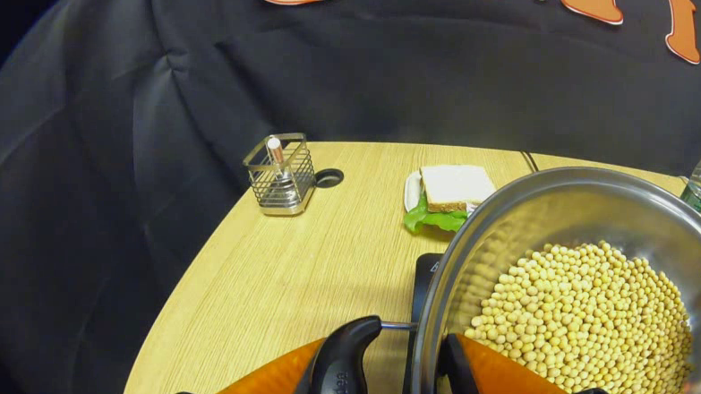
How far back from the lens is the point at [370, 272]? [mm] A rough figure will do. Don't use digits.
three hundred twenty millimetres
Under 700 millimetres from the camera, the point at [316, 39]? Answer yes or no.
yes
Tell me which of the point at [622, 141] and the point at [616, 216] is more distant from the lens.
the point at [622, 141]
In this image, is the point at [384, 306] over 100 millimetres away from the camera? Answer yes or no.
yes
